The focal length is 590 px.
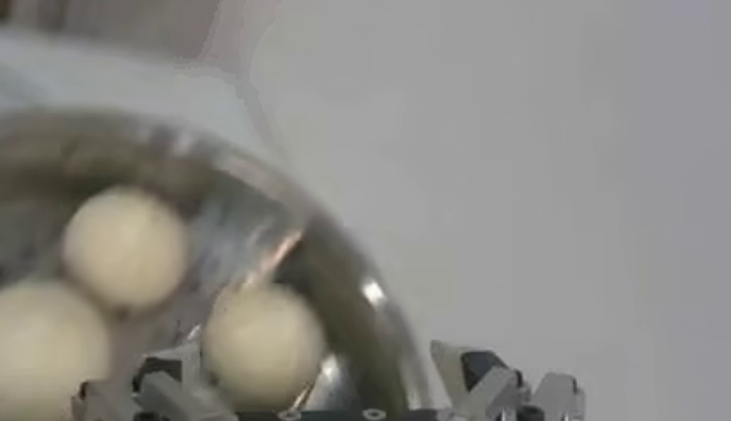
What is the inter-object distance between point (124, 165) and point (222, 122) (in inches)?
17.19

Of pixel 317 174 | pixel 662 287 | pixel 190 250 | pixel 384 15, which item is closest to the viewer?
pixel 190 250

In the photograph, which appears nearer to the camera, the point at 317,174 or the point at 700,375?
the point at 700,375

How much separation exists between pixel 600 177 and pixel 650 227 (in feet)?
0.17

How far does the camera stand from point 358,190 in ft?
2.25

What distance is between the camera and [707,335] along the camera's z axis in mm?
425

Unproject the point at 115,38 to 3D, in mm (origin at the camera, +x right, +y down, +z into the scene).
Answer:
(-536, -371, 1200)

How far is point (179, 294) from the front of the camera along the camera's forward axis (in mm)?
364

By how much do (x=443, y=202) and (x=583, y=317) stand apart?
0.558 feet

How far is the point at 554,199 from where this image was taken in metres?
0.51

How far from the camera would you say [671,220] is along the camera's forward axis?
0.44 m

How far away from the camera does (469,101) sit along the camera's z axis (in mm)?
571

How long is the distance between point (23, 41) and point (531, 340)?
678 mm

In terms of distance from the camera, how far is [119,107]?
0.70 m

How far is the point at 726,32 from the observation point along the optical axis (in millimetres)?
419

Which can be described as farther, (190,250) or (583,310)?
(583,310)

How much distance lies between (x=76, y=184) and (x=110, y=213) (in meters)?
0.05

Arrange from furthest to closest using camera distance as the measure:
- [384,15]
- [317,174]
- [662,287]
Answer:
[317,174] > [384,15] > [662,287]

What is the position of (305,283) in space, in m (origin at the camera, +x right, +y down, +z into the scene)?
(-0.039, 0.047, 0.371)

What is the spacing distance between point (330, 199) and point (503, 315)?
27.2 centimetres

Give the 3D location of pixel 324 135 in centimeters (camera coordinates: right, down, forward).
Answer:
(-5.3, -9.4, 73.3)

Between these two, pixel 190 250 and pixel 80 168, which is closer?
pixel 80 168

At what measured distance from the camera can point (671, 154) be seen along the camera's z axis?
0.44 m
